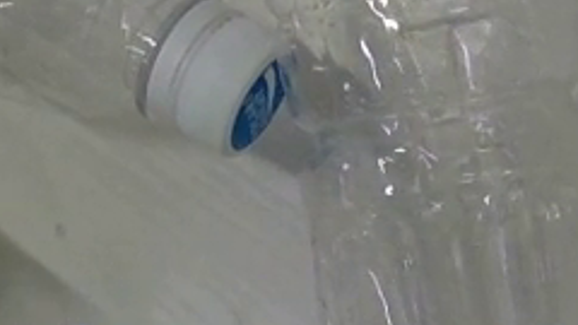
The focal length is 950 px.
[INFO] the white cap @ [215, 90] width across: 0.03 m
